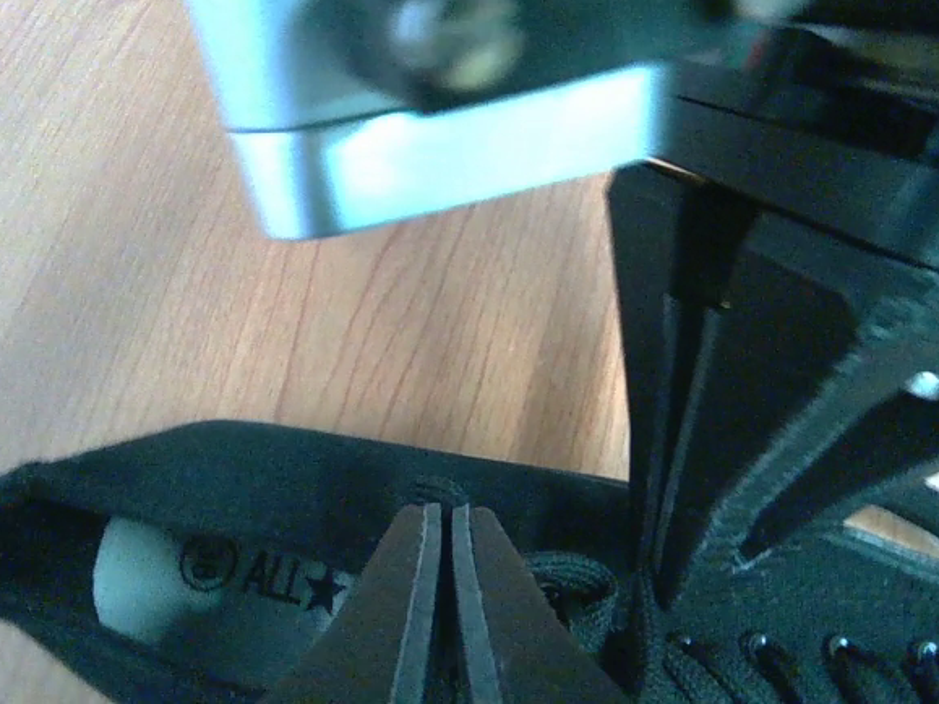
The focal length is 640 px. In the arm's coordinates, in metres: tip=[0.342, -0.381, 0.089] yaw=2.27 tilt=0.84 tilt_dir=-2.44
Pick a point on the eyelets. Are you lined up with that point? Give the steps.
Eyelets: pixel (761, 648)
Spot straight below the gripper: (448, 546)
Error right in the picture ~ 0.061 m
Error up in the picture ~ -0.016 m
Picture right, in the arm's axes = (cos(yaw), sin(yaw)) = (cos(2.27), sin(2.27)) = (-0.644, 0.765)
Picture up, in the arm's axes = (-sin(yaw), cos(yaw)) = (-0.765, -0.644)
Move = error right * picture right + error up * picture up = 0.061 * (-0.644, 0.765) + (-0.016) * (-0.765, -0.644) = (-0.027, 0.057) m
Target = tip + move = (0.342, -0.381) + (-0.027, 0.057) = (0.315, -0.324) m
Length of the move = sqrt((-0.027)**2 + 0.057**2) = 0.063 m
Lined up (within 0.02 m)? 0.063 >= 0.02, so no
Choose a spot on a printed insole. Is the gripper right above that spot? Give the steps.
Printed insole: pixel (231, 571)
Spot straight below the gripper: (448, 546)
Error right in the picture ~ -0.050 m
Error up in the picture ~ -0.002 m
Picture right, in the arm's axes = (cos(yaw), sin(yaw)) = (cos(2.27), sin(2.27)) = (-0.644, 0.765)
Picture up, in the arm's axes = (-sin(yaw), cos(yaw)) = (-0.765, -0.644)
Move = error right * picture right + error up * picture up = -0.050 * (-0.644, 0.765) + (-0.002) * (-0.765, -0.644) = (0.034, -0.037) m
Target = tip + move = (0.342, -0.381) + (0.034, -0.037) = (0.376, -0.418) m
Length of the move = sqrt(0.034**2 + (-0.037)**2) = 0.050 m
Lined up (within 0.02 m)? 0.050 >= 0.02, so no
